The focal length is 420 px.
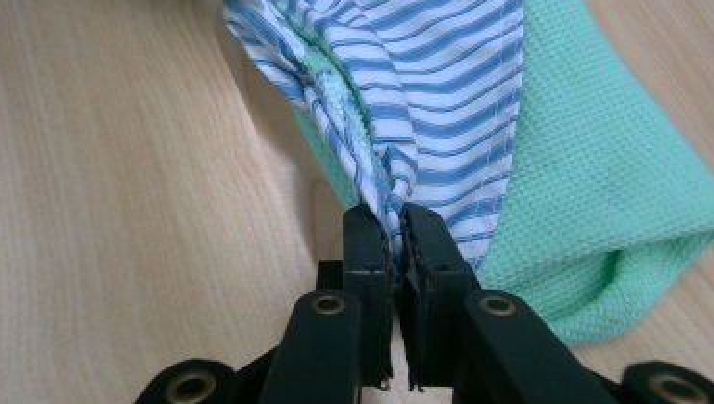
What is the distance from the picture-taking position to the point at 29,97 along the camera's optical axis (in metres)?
0.130

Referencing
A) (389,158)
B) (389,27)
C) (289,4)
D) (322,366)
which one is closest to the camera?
(322,366)

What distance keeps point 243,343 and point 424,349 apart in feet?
0.201

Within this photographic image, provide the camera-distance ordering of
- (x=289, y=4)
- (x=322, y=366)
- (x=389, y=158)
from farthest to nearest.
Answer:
1. (x=289, y=4)
2. (x=389, y=158)
3. (x=322, y=366)

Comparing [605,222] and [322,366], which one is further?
[605,222]

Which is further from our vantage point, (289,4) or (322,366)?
(289,4)

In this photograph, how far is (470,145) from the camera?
0.411 feet

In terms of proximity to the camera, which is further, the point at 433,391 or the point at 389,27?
the point at 389,27

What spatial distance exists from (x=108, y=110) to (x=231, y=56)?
0.044 metres

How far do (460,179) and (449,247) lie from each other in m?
0.044

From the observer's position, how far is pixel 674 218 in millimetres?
116

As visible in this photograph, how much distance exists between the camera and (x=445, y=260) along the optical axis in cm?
7.8

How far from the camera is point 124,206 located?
0.123 m

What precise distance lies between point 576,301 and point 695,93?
0.133 metres

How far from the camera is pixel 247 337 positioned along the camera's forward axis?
116 millimetres

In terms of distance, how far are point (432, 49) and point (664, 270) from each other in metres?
0.100

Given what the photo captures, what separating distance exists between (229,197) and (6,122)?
0.232ft

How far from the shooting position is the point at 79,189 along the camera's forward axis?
122 mm

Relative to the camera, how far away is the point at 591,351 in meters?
0.118

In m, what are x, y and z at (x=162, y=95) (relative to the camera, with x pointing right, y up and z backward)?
(-0.064, 0.035, -0.138)

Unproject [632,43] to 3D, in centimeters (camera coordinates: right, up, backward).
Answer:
(12.3, 7.1, -18.8)

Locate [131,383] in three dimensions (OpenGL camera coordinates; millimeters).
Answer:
(-59, -48, -107)

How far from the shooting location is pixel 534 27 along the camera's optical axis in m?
0.130
